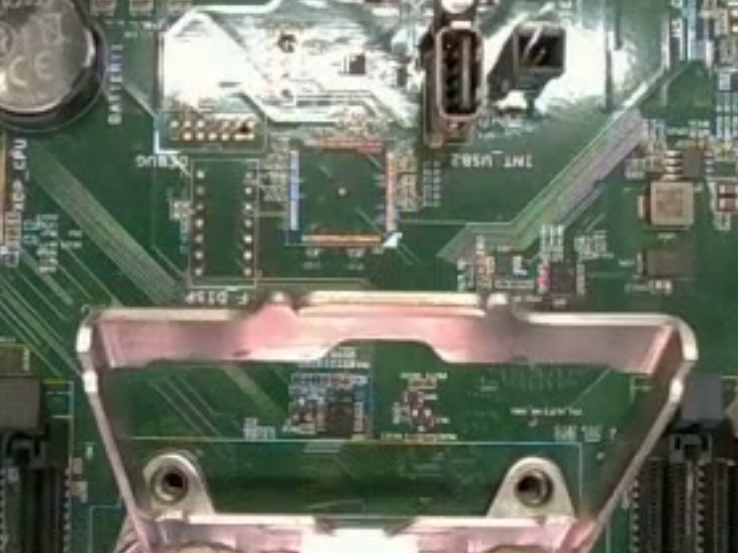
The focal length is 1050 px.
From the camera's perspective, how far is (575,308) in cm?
16.6

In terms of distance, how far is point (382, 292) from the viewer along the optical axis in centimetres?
16.1

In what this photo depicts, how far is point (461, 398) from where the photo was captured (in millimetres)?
162

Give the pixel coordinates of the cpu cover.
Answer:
(387, 321)

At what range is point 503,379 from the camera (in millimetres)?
162

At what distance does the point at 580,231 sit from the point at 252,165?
0.172 ft

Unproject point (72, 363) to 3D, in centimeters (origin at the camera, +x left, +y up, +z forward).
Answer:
(4.6, -1.4, 15.9)

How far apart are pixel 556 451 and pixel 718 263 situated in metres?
0.039

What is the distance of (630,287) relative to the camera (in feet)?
0.546

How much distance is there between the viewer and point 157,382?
0.520ft

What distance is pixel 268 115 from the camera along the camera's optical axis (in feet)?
0.543

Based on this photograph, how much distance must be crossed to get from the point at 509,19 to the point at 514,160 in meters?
0.023

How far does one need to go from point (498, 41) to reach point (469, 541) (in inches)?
3.07

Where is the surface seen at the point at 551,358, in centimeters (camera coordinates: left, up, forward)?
(-2.8, -1.3, 16.1)

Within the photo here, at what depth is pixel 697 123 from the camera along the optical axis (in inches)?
6.69
